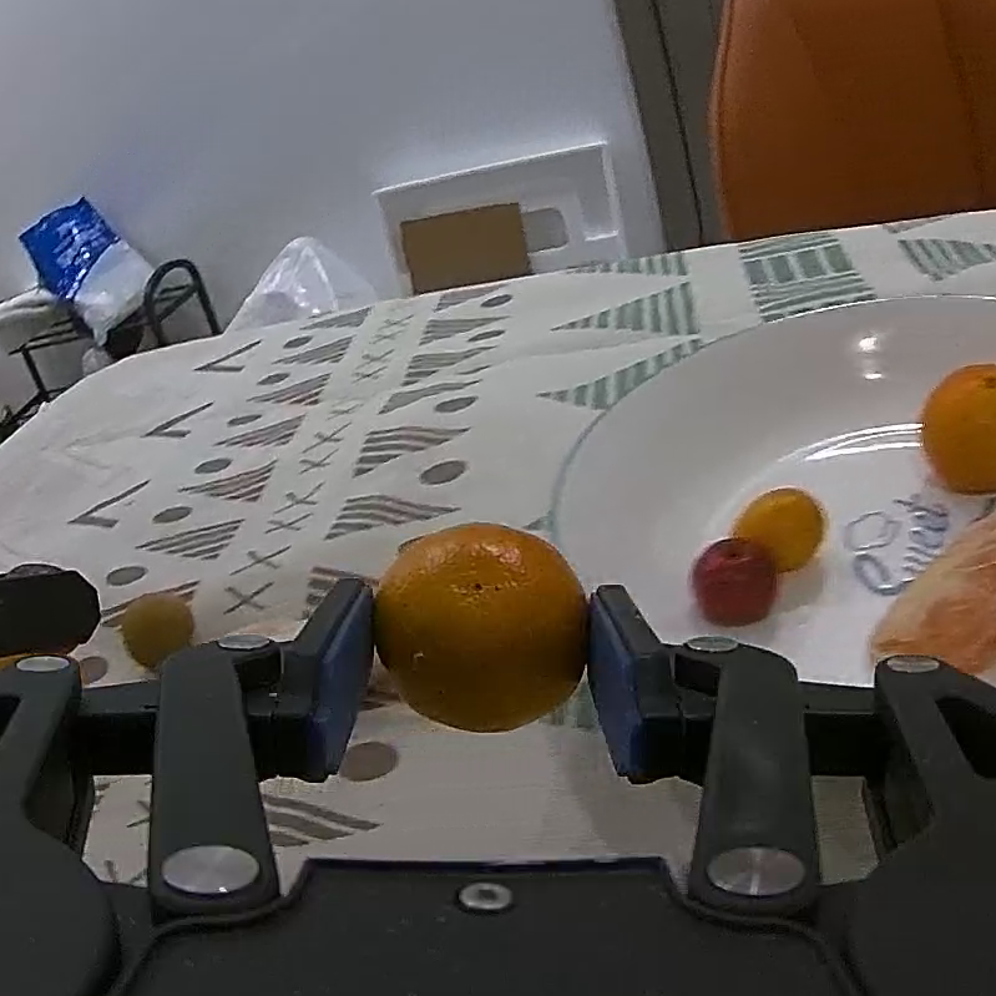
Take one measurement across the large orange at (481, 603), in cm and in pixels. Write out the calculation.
Physical size ~ 3.0 cm
Edges: (481, 524), (481, 733)
Apparent size = 733 - 524 = 209 px
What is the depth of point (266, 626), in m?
0.294
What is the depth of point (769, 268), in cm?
48.0
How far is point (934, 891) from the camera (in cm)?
5.0
